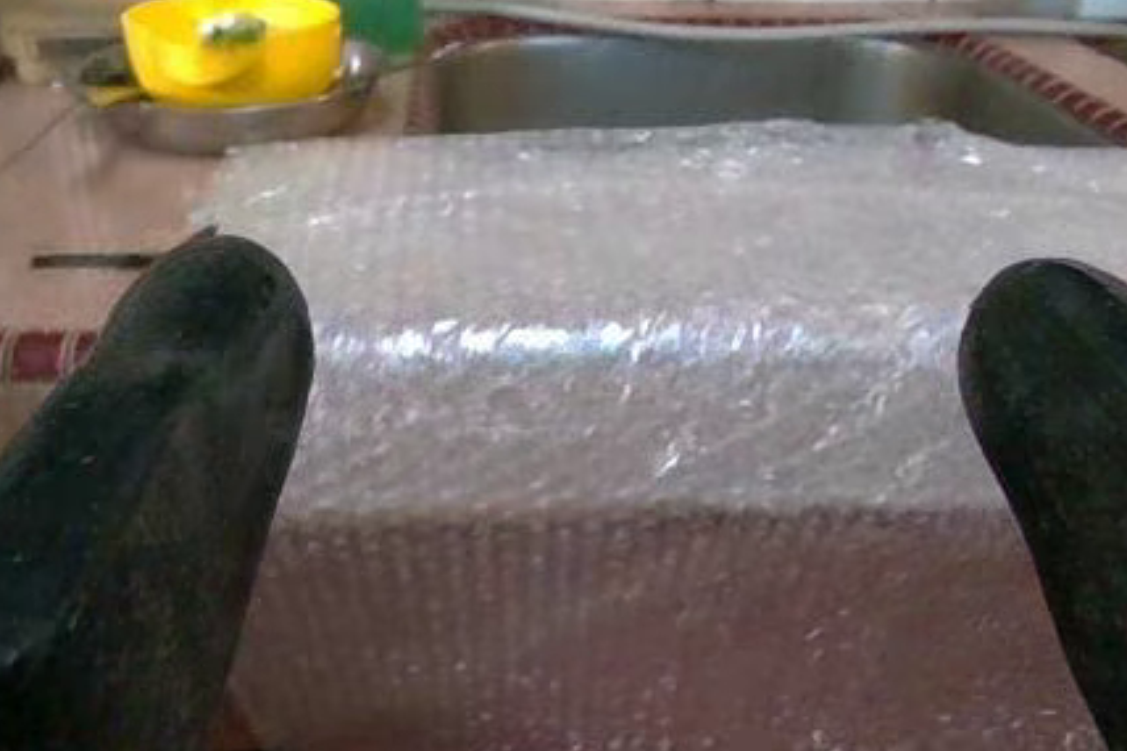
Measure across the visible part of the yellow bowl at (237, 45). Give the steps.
True span ≈ 9.7 cm
Edge pixels: (131, 57), (337, 35)
Apparent span = √((337 - 131)² + (57 - 35)²) = 207 px
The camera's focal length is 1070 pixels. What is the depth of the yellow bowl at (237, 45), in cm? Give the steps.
Depth = focal length · true span / apparent span = 1070 · 9.7 / 207 = 50.1 cm
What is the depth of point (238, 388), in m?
0.08
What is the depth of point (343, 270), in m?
0.37
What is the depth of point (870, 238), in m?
0.39
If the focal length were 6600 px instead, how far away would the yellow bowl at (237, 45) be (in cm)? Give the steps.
Depth = focal length · true span / apparent span = 6600 · 9.7 / 207 = 309.3 cm
